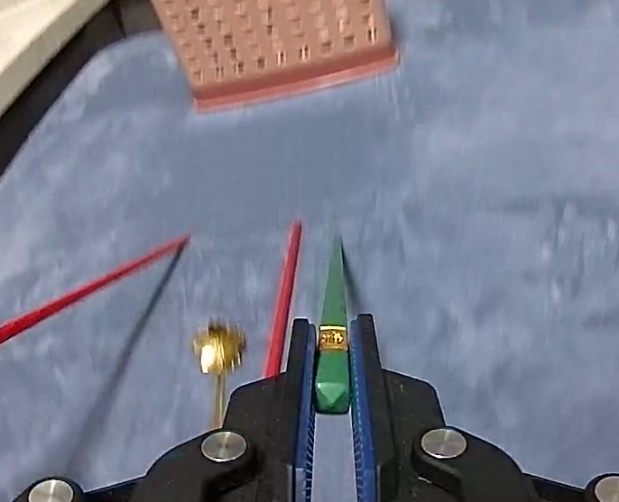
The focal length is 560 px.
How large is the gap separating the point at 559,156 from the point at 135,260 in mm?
292

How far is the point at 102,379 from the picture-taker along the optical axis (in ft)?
1.03

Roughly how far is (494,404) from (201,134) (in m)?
0.33

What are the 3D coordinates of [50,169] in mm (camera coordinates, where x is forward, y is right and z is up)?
(497, -252, 74)

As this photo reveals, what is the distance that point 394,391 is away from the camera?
3.75 inches

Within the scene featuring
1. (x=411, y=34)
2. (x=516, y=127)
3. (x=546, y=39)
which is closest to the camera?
(x=516, y=127)

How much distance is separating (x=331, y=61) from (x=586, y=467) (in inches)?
14.20

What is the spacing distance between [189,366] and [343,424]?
0.318 ft

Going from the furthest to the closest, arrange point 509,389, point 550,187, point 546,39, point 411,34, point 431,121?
point 411,34 > point 546,39 > point 431,121 > point 550,187 > point 509,389

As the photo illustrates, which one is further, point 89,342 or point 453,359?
point 89,342

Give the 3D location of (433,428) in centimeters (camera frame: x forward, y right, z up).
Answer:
(8.3, 1.9, -2.8)

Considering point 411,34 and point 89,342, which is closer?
point 89,342

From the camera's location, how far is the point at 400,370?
0.27 m

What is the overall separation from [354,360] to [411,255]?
213 millimetres

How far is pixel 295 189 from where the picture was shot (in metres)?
0.38

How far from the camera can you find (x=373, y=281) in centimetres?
31.1

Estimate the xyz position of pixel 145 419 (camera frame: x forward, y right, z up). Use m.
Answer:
(0.290, -0.090, -0.094)

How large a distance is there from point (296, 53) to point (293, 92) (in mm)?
35

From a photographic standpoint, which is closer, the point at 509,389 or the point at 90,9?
the point at 509,389

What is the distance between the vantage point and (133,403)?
0.977ft

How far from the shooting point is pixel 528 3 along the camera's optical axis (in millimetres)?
470

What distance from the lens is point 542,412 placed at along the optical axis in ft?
0.76

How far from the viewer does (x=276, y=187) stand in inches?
15.16
